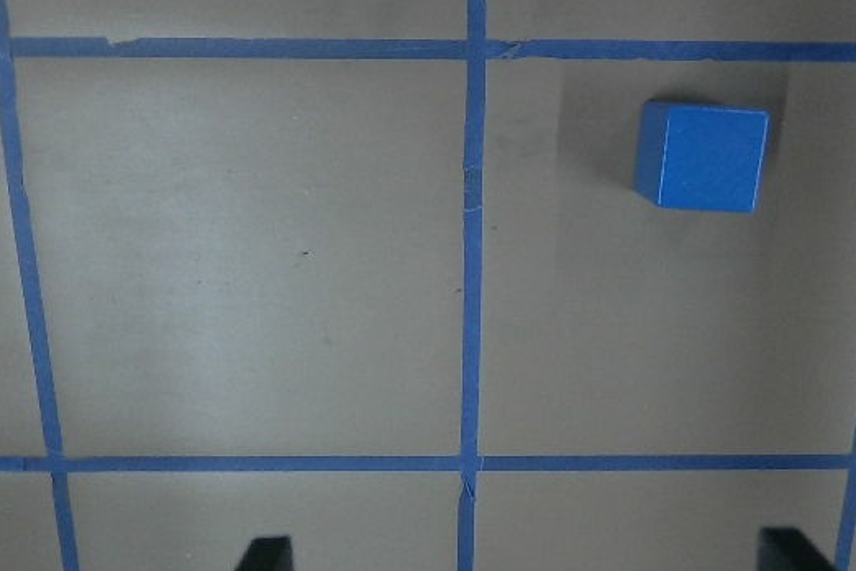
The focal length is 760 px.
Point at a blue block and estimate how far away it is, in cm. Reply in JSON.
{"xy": [699, 163], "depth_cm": 36.9}
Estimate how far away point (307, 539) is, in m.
0.47
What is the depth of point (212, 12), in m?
0.39
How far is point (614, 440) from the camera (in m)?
0.46
